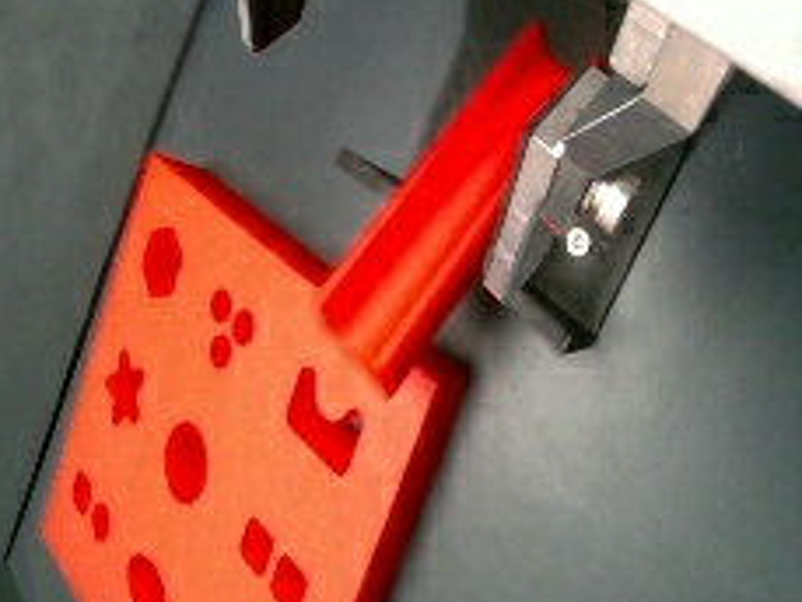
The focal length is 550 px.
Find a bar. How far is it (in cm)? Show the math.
Position in the image: (439, 215)
Opposite edges: (351, 346), (558, 64)
Size in the image = √((558 − 351)² + (346 − 64)²) = 350 px
Physical size ≈ 14.8 cm
Distance = focal length × physical size / size in the image = 550 × 14.8 / 350 = 23.3 cm
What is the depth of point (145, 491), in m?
0.346
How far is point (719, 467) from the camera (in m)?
0.235
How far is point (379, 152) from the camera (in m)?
0.335
